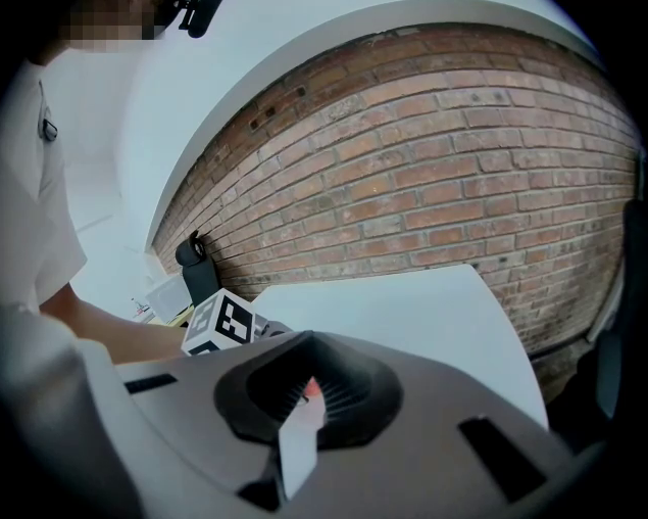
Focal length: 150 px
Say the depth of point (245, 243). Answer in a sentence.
In this image, the depth of point (245, 243) is roughly 64.8 centimeters.
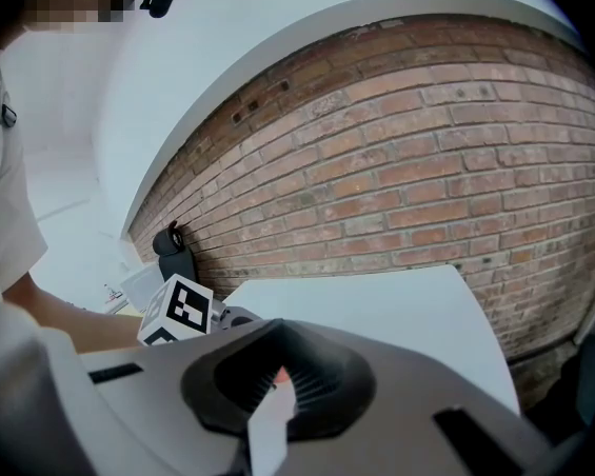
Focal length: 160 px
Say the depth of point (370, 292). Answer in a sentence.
In this image, the depth of point (370, 292) is roughly 39.7 centimeters.
